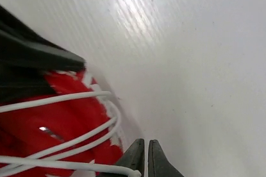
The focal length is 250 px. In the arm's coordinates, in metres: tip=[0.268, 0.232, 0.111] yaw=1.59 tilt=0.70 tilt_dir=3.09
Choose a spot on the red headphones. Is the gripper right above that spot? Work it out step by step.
Red headphones: pixel (23, 127)
Going straight down, the gripper lands at: (145, 115)
Error right in the image ~ -0.068 m
Error up in the image ~ 0.012 m (measured in the arm's xy plane; from this camera angle, the point appears below the landing spot)
Image right, in the arm's axes = (cos(yaw), sin(yaw)) = (cos(1.59), sin(1.59)) = (-0.019, 1.000)
Image up, in the arm's axes = (-sin(yaw), cos(yaw)) = (-1.000, -0.019)
Move = error right * image right + error up * image up = -0.068 * (-0.019, 1.000) + 0.012 * (-1.000, -0.019) = (-0.011, -0.068) m
Target = tip + move = (0.268, 0.232) + (-0.011, -0.068) = (0.257, 0.164) m
Length of the move = sqrt((-0.011)**2 + (-0.068)**2) = 0.069 m
Lined up (within 0.02 m)? 0.069 >= 0.02, so no
